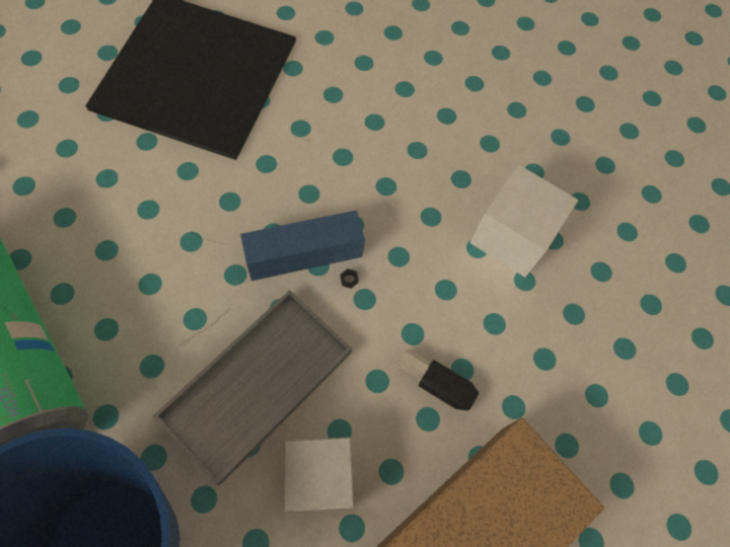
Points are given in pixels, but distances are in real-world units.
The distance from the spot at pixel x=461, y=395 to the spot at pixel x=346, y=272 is 9.4 centimetres.
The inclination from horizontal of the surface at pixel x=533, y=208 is 0 degrees.
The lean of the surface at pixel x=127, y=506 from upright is 90 degrees.
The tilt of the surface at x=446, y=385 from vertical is 89 degrees.
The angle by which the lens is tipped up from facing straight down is 22 degrees.
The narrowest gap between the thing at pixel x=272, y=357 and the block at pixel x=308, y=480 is 1.1 centimetres.
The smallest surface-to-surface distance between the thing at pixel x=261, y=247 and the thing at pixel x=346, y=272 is 0.7 centimetres.
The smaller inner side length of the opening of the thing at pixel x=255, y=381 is 4.4 centimetres.
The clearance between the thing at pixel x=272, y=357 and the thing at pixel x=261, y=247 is 1.4 centimetres.
